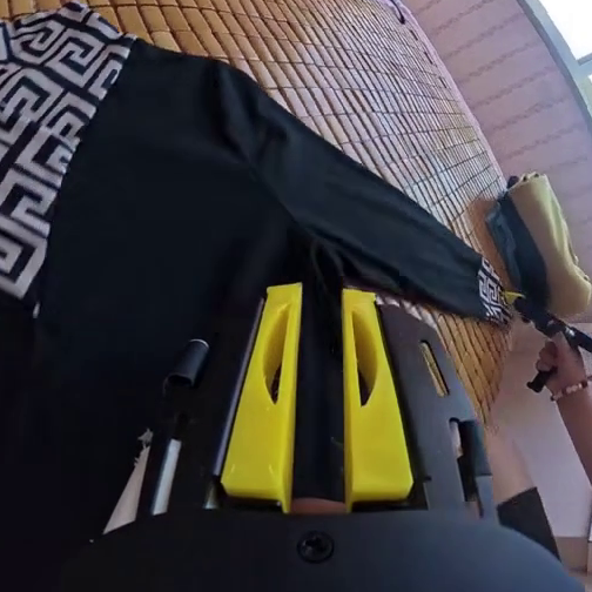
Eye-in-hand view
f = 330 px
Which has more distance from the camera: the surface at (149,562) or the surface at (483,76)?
the surface at (483,76)

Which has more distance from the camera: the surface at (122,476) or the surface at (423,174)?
the surface at (423,174)

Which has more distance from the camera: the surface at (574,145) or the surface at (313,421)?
the surface at (574,145)

